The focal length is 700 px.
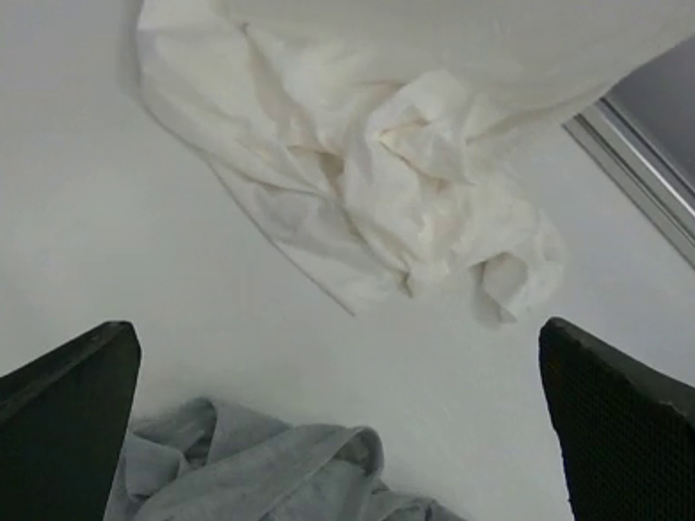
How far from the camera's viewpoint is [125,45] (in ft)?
1.77

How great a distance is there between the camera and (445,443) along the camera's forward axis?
1.598 feet

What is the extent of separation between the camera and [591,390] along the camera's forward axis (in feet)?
0.40

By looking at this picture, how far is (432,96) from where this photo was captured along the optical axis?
1.643 ft

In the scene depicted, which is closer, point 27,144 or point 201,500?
point 201,500

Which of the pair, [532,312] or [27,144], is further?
[532,312]

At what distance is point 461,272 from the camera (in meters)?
0.55

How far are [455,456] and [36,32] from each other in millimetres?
440

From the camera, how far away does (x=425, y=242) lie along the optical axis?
0.53m

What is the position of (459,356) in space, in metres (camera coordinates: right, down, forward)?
(0.083, 0.071, 0.521)

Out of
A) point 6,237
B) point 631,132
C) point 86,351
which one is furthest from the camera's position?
point 631,132

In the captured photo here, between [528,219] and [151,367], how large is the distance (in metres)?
0.30

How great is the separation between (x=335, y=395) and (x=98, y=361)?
1.168ft

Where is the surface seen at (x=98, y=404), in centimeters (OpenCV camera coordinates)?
(-4.6, 2.7, 12.7)

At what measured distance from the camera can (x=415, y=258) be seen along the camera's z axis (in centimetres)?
51.5

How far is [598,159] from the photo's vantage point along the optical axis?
660 mm

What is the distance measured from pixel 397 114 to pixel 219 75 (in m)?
0.14

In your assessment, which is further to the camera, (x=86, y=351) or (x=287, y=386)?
(x=287, y=386)

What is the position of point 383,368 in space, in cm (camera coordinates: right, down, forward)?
(2.5, 7.7, 49.5)

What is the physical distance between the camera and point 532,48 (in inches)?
18.01

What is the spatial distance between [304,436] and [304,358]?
0.08 metres

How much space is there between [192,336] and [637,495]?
0.38 metres

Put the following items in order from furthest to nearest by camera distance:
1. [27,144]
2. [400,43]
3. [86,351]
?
1. [400,43]
2. [27,144]
3. [86,351]
